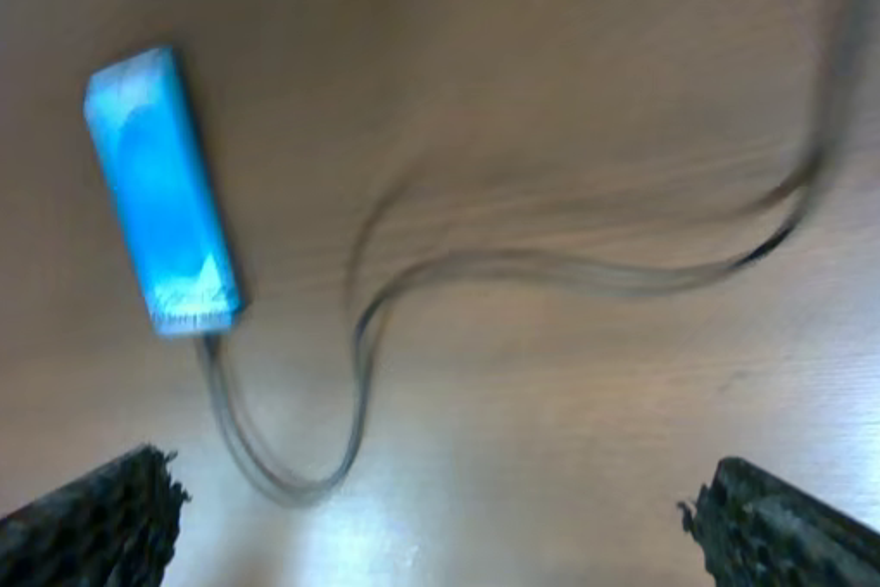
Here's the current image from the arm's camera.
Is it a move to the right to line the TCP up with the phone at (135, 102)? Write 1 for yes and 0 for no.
0
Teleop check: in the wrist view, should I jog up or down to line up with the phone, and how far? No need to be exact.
up by 3 centimetres
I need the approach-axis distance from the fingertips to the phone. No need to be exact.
roughly 27 centimetres
